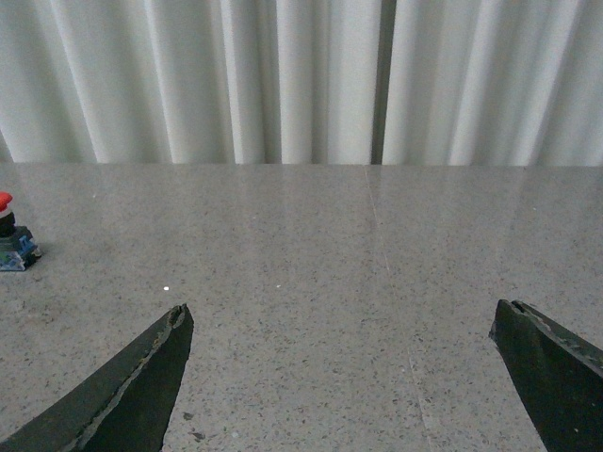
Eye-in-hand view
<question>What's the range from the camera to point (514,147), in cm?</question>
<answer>67.0</answer>
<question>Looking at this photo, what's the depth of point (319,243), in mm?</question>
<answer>438</answer>
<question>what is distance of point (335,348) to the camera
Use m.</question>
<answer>0.300</answer>
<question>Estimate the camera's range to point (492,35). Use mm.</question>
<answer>564</answer>
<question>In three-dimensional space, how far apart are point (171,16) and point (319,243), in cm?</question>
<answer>43.5</answer>
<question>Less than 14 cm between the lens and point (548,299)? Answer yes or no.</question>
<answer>no</answer>
